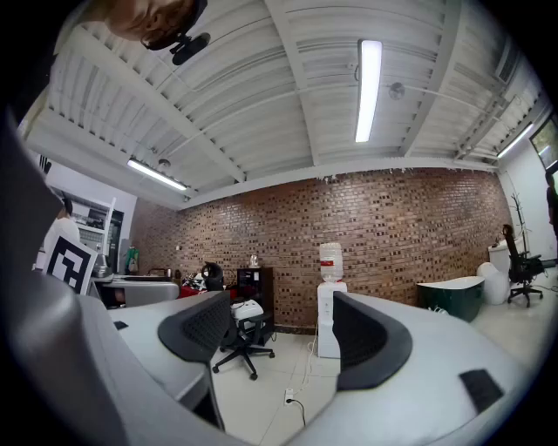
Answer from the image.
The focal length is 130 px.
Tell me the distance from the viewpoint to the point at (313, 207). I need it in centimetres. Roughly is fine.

200

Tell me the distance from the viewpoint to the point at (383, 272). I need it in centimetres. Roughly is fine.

148

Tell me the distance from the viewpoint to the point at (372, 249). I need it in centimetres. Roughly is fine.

160

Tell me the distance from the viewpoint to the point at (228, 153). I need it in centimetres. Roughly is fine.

202

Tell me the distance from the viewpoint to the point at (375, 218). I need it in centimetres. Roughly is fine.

167

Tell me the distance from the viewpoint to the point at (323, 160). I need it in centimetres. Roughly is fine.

221

